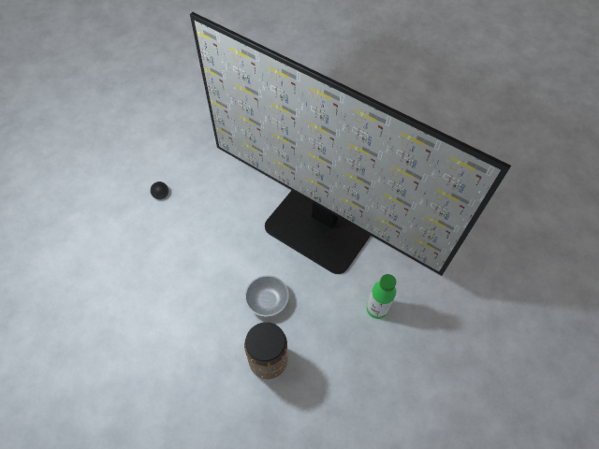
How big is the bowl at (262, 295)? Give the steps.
Real span ≈ 9.3 cm
Opposite edges: (244, 295), (288, 295)
Span in pixels = 288 - 244 = 44 px
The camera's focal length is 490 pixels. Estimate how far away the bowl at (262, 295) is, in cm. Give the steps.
Depth = focal length × real span / span in pixels = 490 × 9.3 / 44 = 103.6 cm
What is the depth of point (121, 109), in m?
1.322
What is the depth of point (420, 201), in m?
0.848
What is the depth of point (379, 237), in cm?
101.5
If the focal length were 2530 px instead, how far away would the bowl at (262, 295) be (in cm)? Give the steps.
Depth = focal length × real span / span in pixels = 2530 × 9.3 / 44 = 534.8 cm
